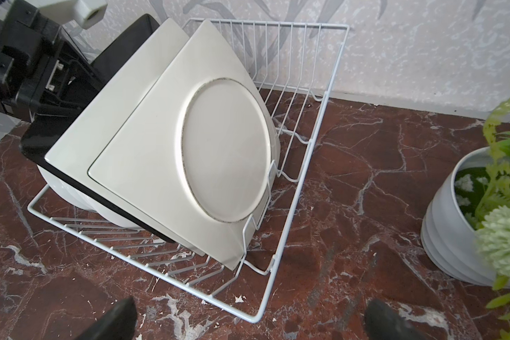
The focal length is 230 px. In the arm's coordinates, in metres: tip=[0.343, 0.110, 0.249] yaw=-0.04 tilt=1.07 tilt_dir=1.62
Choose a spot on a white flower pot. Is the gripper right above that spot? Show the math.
White flower pot: at (447, 231)
Where the gripper would land: (276, 332)
Offset right in the picture ≈ 0.189 m
Offset up in the picture ≈ 0.079 m
Picture right, in the arm's axes = (cos(yaw), sin(yaw)) = (cos(-0.04), sin(-0.04)) = (0.999, -0.040)
Picture up, in the arm's axes = (-sin(yaw), cos(yaw)) = (0.040, 0.999)
Move = offset right · picture right + offset up · picture up = 0.189 · (0.999, -0.040) + 0.079 · (0.040, 0.999) = (0.192, 0.071) m
New position = tip + move = (0.343, 0.110) + (0.192, 0.071) = (0.535, 0.181) m
Distance to move = √(0.192² + 0.071²) = 0.205 m
Lined up (within 0.02 m)? 0.205 ≥ 0.02, so no
